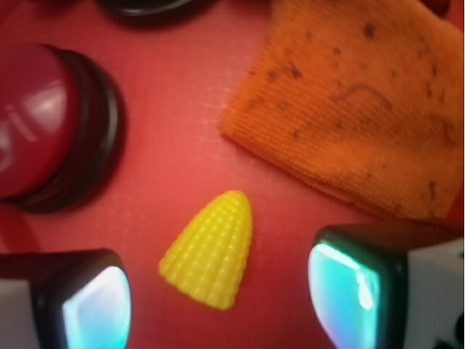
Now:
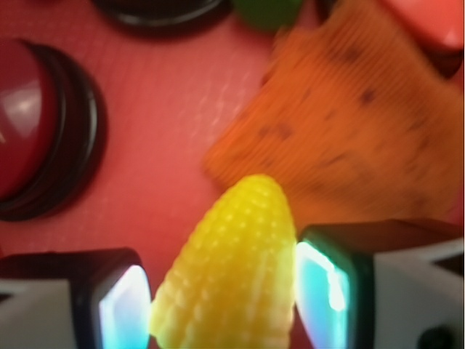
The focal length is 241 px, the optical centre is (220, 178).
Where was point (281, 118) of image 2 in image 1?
[289, 59]
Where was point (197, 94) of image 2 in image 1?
[205, 69]
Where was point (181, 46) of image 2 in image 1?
[184, 29]
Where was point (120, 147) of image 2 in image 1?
[140, 131]
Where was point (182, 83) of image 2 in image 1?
[190, 62]
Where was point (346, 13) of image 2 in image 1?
out of view
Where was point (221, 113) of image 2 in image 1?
[231, 81]
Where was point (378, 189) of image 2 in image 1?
[399, 119]
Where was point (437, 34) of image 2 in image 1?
out of view
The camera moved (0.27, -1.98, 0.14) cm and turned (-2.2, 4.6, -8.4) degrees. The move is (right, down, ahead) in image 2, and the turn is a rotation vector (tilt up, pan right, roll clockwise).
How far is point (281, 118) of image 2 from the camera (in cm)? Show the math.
Same point in image 1: (289, 59)
Lens distortion: small
Without the rotation = (289, 59) rotated by (2.2, -4.6, 8.4) degrees = (287, 60)
Parallax in y = 60 - 118 = -58 px
Pixels from centre = 60 - 178 = -118 px
Depth = (focal length * move down - pixels from centre * move ahead) / parallax = (241 * (-1.98) - (-118) * 0.14) / (-58) = (-477.18 - (-16.52)) / (-58) = -460.66 / (-58) = 7.9 cm
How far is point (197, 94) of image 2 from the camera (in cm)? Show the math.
Same point in image 1: (205, 69)
Lens distortion: small
Without the rotation = (205, 69) rotated by (2.2, -4.6, 8.4) degrees = (202, 55)
Parallax in y = 55 - 94 = -39 px
Pixels from centre = 55 - 178 = -123 px
Depth = (focal length * move down - pixels from centre * move ahead) / parallax = (241 * (-1.98) - (-123) * 0.14) / (-39) = (-477.18 - (-17.22)) / (-39) = -459.96 / (-39) = 11.8 cm
